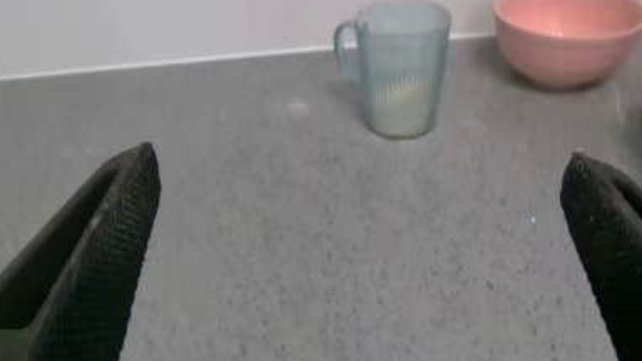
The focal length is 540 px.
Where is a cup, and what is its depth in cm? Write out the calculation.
Pixel: (395, 67)
Endpoints: (392, 0), (392, 137)
Size in the image = 137 − 0 = 137 px
Real size ≈ 13.0 cm
Depth = focal length × real size / size in the image = 540 × 13.0 / 137 = 51.2 cm
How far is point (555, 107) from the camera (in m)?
0.540
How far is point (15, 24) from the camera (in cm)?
66.0
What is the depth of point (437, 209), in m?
0.437
